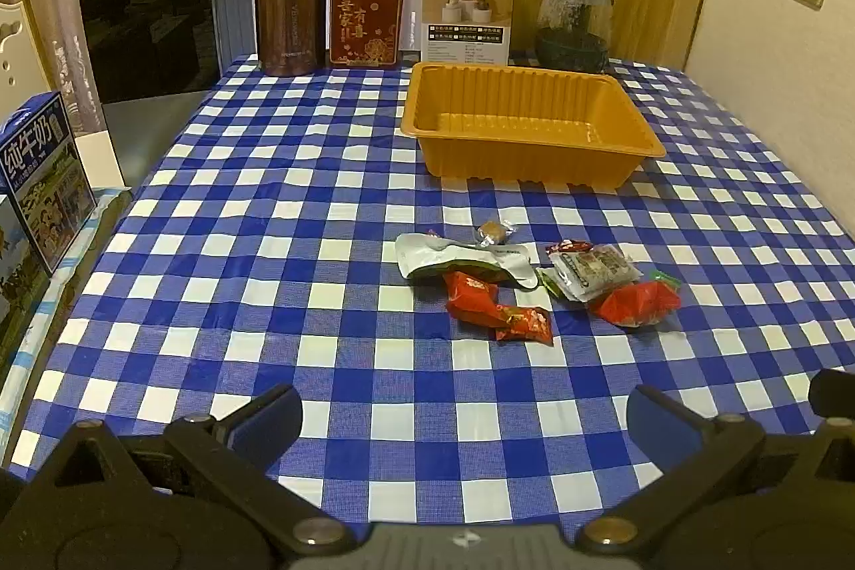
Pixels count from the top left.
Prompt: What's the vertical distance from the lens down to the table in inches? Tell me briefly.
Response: The camera is 11.2 in above the table.

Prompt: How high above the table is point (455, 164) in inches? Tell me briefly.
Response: Relative to the table, the height of point (455, 164) is 0.6 in.

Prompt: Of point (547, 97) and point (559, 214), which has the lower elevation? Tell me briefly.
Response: Of point (547, 97) and point (559, 214), point (559, 214) is lower.

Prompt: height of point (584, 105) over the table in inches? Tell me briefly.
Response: Point (584, 105) is 1.0 in above the table.

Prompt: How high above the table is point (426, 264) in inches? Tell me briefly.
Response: Measured up from the table, point (426, 264) is at 0.8 in.

